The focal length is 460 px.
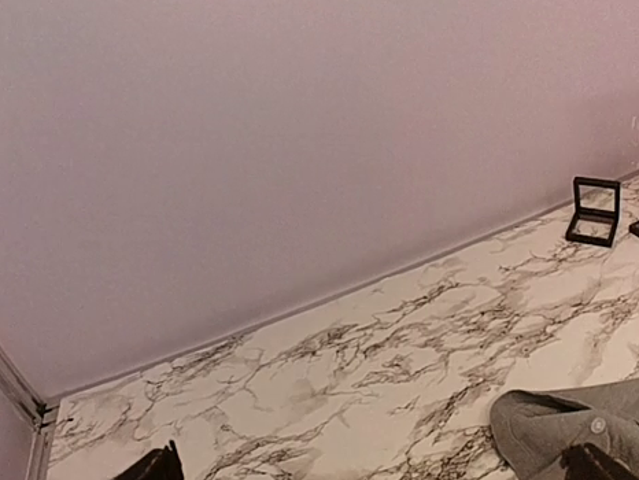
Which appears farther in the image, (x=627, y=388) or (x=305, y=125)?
(x=305, y=125)

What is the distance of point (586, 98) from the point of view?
623 mm

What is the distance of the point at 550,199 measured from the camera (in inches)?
26.96

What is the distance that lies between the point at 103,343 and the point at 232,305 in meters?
0.195

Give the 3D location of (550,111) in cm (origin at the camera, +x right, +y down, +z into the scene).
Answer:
(34.5, -19.5, 61.8)

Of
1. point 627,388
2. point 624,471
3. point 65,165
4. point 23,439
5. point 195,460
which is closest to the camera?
point 624,471

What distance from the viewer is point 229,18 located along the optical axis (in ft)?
1.536

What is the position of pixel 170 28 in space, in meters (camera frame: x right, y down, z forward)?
(-0.168, -0.230, 0.456)

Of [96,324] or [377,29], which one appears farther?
[96,324]

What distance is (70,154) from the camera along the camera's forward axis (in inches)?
19.05

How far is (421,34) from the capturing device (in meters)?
0.526

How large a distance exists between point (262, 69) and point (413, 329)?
1.144ft

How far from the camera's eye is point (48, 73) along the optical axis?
43.9 centimetres

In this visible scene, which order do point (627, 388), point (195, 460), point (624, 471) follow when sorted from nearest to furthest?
point (624, 471) → point (627, 388) → point (195, 460)

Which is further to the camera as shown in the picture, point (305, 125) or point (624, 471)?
point (305, 125)

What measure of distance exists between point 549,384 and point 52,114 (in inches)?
23.88

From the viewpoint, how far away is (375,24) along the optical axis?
0.508 metres

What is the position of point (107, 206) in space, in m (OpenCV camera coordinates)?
(-0.257, -0.040, 0.521)

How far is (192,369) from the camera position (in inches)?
22.33

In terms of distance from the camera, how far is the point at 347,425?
1.426 feet

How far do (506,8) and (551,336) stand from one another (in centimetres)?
42.8

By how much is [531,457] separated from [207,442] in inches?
12.81

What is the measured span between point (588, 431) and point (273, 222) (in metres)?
0.430
